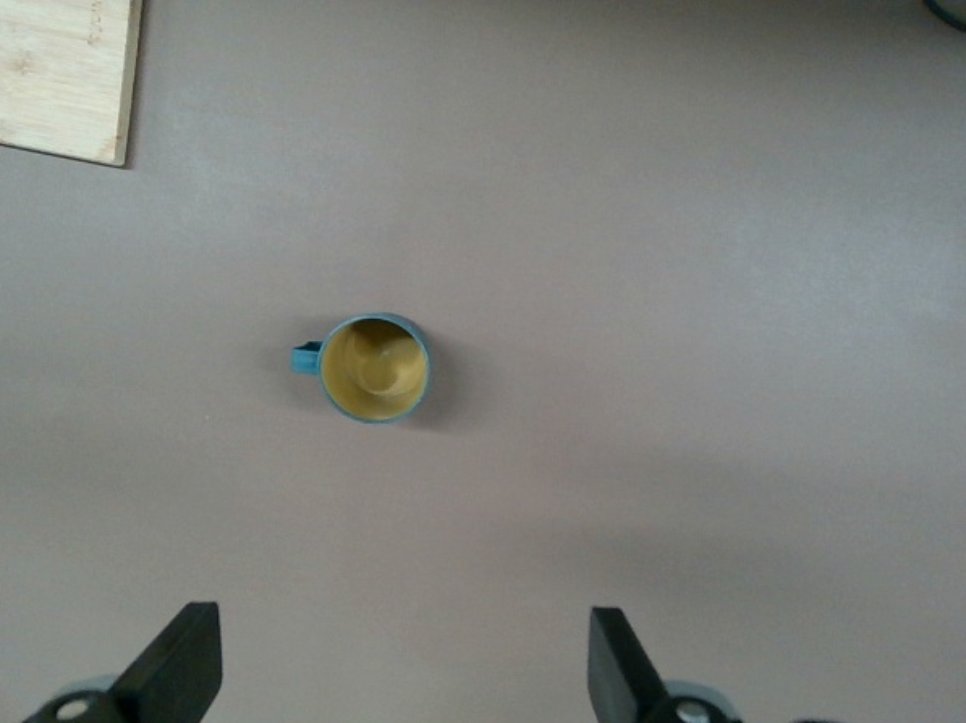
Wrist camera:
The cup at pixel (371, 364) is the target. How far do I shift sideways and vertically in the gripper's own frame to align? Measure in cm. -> 5.7 left, 3.7 up
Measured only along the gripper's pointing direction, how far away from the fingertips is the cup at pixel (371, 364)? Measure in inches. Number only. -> 15.8
